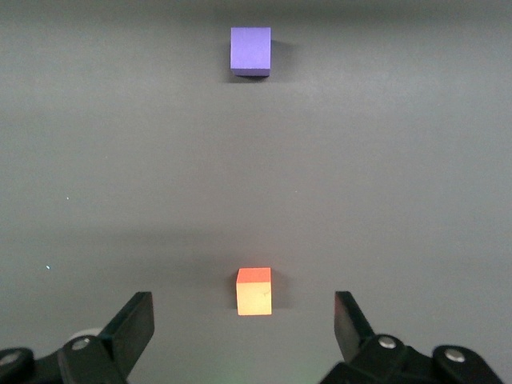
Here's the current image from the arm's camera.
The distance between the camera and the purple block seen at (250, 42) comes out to 47.4 centimetres.
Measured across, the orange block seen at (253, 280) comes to 6.0 centimetres.
